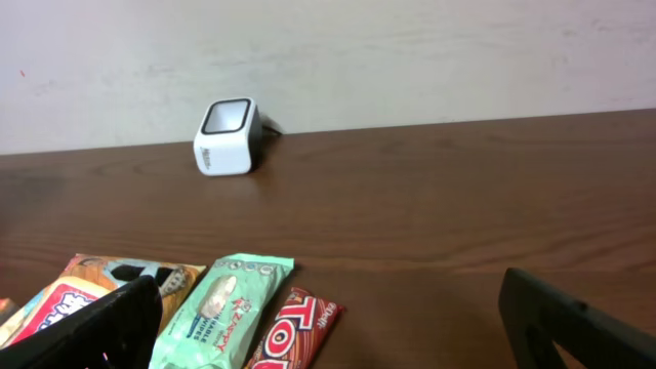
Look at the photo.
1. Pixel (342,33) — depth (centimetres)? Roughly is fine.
51 centimetres
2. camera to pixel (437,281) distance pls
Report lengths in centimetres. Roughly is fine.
29 centimetres
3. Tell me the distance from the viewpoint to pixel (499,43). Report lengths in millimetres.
498 millimetres
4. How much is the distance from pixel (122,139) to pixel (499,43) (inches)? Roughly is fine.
28 inches
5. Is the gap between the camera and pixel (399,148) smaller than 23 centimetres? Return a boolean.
false
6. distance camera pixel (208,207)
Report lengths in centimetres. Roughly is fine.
44 centimetres
